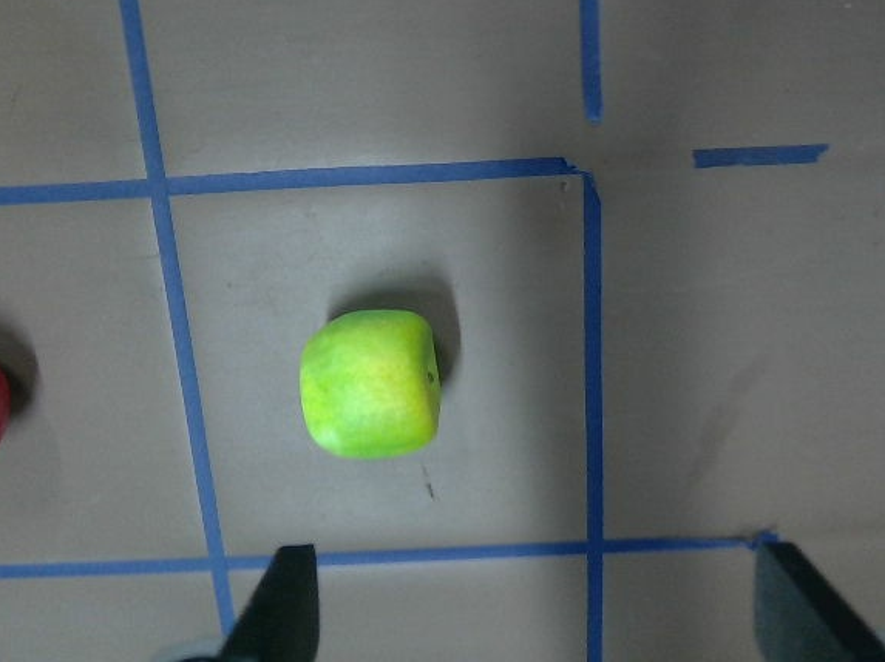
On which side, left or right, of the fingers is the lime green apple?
left
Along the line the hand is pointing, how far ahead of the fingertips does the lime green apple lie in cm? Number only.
18.8
